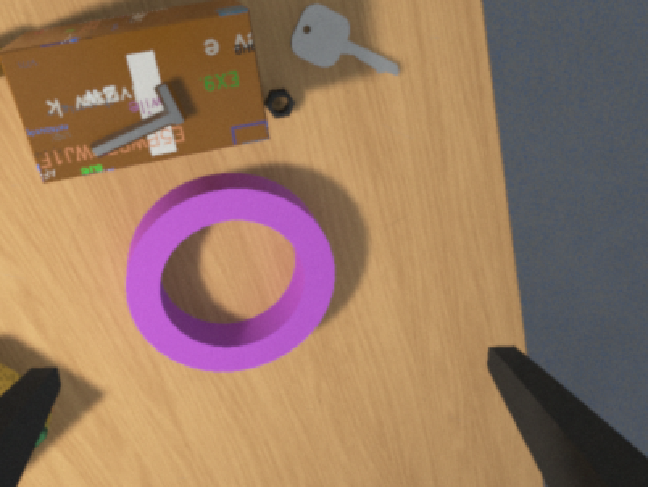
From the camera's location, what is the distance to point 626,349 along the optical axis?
1.606 m

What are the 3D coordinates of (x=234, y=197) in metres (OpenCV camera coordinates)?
(-0.044, -0.022, 0.292)

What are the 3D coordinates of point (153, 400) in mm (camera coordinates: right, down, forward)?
(-103, 95, 362)

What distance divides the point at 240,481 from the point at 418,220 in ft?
0.703

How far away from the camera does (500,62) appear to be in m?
1.172

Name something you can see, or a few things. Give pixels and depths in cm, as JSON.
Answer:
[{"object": "box", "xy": [123, 79], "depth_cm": 22.4}, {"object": "nut", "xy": [286, 108], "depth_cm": 30.0}, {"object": "hex key", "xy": [144, 126], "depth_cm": 22.7}]

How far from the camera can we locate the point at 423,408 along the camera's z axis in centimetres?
42.0

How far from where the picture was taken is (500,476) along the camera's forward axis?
0.471 metres

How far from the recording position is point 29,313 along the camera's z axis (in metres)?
0.317

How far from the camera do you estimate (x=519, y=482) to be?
480 mm

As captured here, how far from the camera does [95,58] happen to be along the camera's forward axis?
0.218 meters

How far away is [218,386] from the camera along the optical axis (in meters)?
0.369
